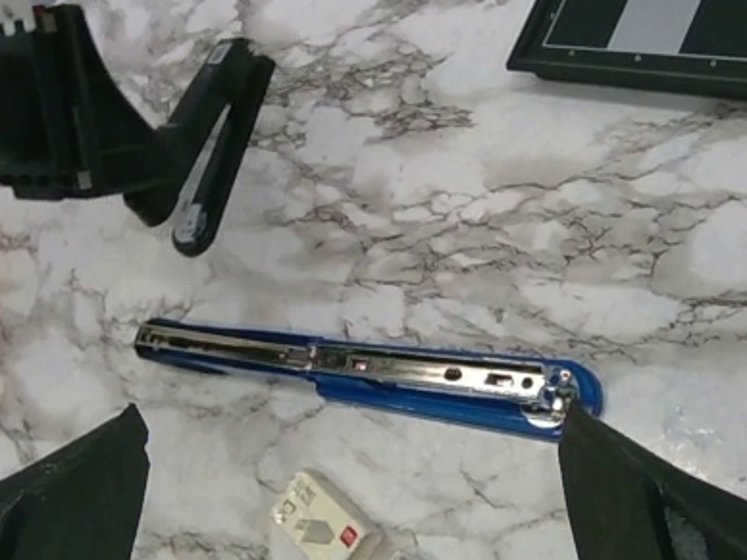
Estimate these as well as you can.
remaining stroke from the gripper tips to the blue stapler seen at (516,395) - 0.108 m
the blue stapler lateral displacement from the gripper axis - right: 0.065 m
